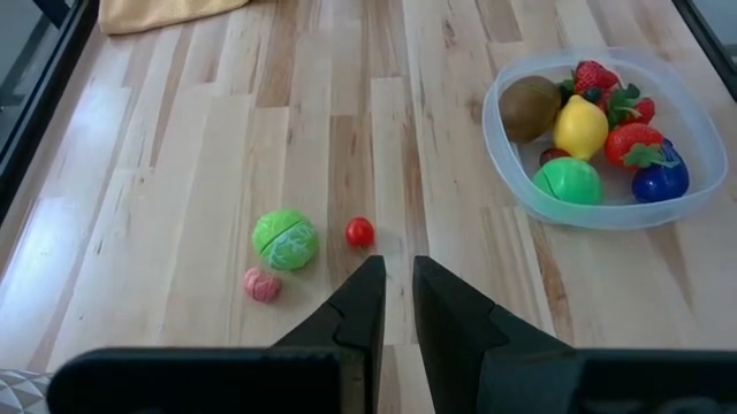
Suppose a fan blew on the lemon from the side that faces the centre of the picture. Which way would it get pushed, right or left?

Right

If you kept only the pixel columns with index below width / 2, would the lemon still be visible?

No

